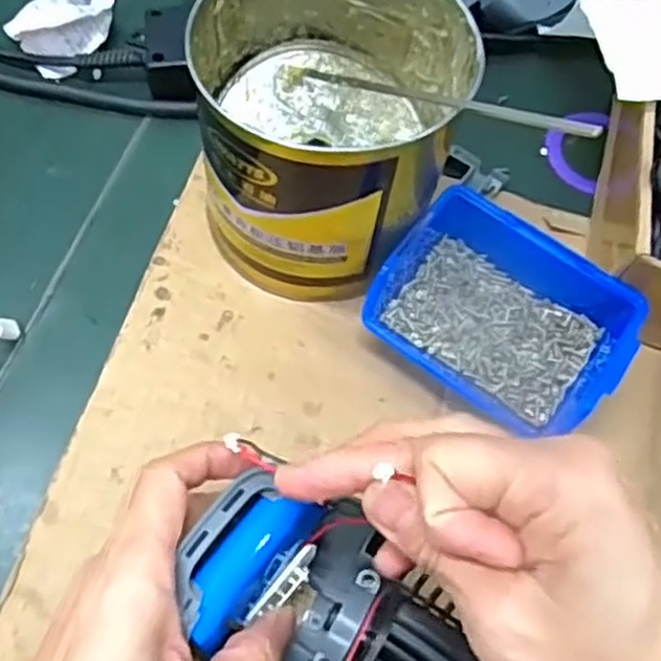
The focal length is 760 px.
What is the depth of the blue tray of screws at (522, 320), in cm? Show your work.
Endpoints: (394, 248), (616, 389)
Physical size ≈ 12.7 cm
Apparent size = sqrt((616 - 394)^2 + (389 - 248)^2) = 263 px
Distance = focal length * physical size / apparent size = 760 * 12.7 / 263 = 36.7 cm
